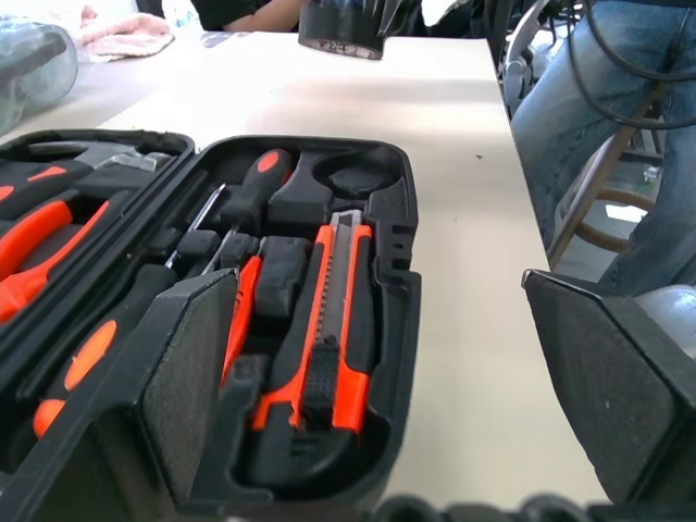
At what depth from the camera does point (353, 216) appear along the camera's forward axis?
0.235m

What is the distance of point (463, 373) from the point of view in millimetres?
170

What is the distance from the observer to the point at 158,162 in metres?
0.280

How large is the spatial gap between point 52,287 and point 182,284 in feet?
0.437

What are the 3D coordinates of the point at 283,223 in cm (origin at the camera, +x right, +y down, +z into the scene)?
(-3.6, -2.2, 24.0)

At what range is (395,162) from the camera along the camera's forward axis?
0.275 meters

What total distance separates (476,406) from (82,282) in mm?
173

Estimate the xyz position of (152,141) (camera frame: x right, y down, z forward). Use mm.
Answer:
(-140, -87, 305)

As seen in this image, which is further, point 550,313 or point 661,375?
point 550,313

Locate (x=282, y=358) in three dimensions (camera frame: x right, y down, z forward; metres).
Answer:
(-0.025, 0.036, 0.164)

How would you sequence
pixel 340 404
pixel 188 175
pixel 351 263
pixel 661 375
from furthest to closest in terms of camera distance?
pixel 188 175, pixel 351 263, pixel 340 404, pixel 661 375

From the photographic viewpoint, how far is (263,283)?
19.3 centimetres

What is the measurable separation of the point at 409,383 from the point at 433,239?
11.0 cm

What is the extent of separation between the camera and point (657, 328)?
6.8 centimetres

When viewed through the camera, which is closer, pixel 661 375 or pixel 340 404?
pixel 661 375

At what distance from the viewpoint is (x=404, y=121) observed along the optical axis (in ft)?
1.184

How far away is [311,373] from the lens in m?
0.156

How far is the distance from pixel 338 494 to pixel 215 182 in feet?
0.712

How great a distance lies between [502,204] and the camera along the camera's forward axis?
26.6 cm

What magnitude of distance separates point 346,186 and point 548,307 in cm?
18.9

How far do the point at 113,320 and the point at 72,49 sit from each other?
35.4 cm

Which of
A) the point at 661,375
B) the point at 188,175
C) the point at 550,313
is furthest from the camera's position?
the point at 188,175

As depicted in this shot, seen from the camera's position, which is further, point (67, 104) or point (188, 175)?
point (67, 104)
